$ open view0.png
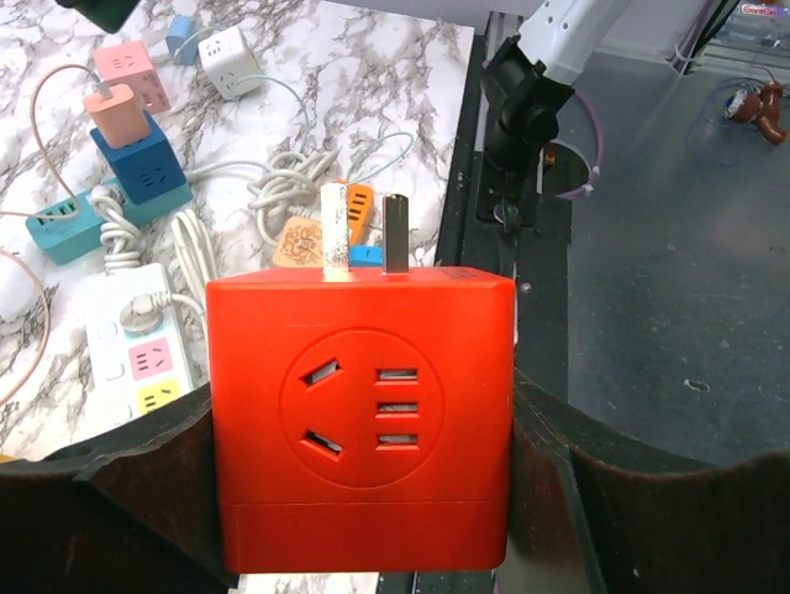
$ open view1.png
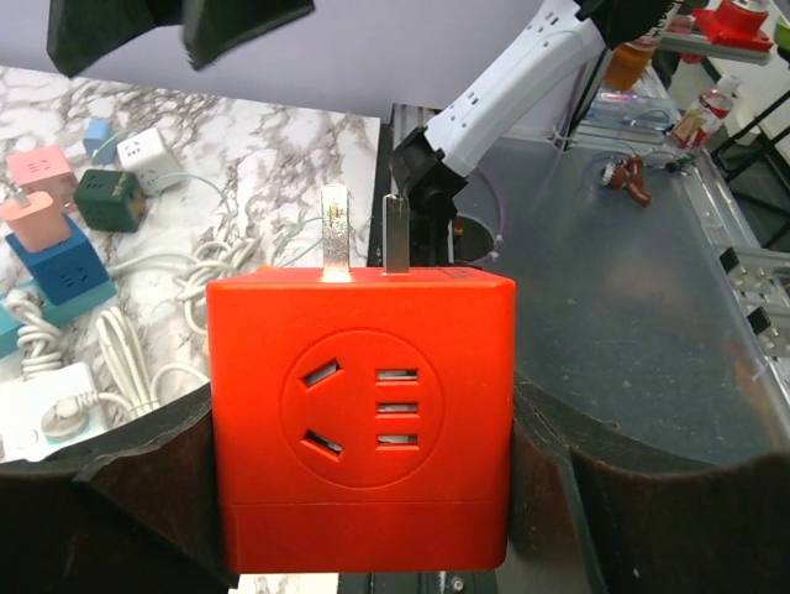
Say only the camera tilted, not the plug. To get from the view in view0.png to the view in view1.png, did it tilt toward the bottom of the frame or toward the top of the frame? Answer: toward the top of the frame
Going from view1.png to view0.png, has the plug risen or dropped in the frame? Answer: risen
